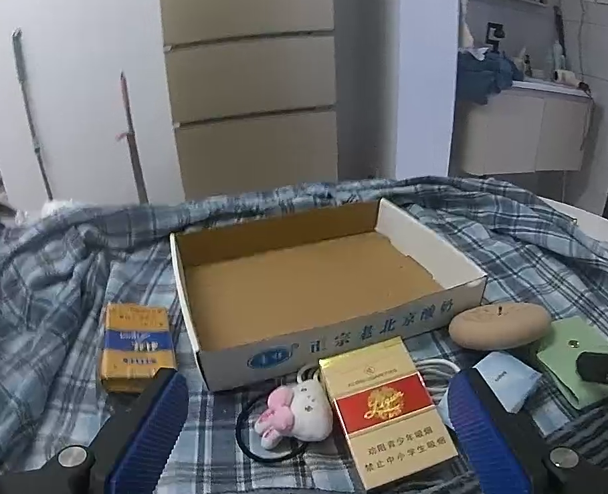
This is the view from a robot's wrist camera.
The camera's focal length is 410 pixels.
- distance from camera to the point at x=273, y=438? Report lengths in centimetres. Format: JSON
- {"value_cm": 22.7}
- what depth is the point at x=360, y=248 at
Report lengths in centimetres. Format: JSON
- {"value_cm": 45.2}
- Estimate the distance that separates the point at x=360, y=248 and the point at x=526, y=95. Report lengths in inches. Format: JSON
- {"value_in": 57.9}
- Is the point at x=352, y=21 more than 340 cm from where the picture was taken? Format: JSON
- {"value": false}
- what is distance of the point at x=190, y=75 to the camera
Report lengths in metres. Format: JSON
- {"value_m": 1.142}
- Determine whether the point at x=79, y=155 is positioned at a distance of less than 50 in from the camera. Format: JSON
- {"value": false}
